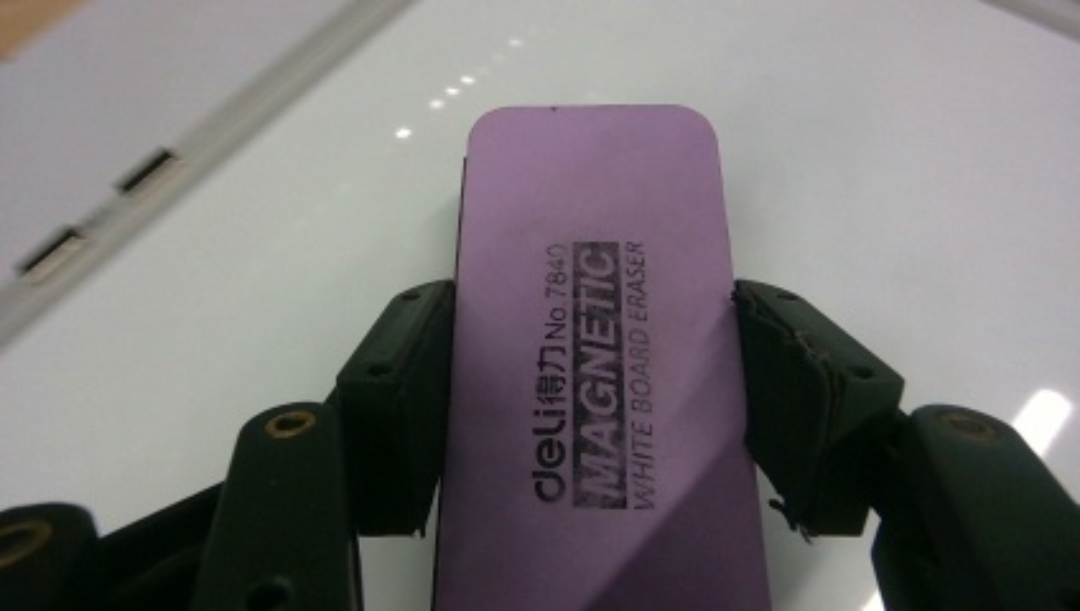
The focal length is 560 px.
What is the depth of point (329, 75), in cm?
16.9
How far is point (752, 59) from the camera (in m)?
0.151
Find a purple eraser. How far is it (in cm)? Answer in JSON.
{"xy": [602, 518], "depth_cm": 7.8}
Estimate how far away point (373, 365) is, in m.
0.071
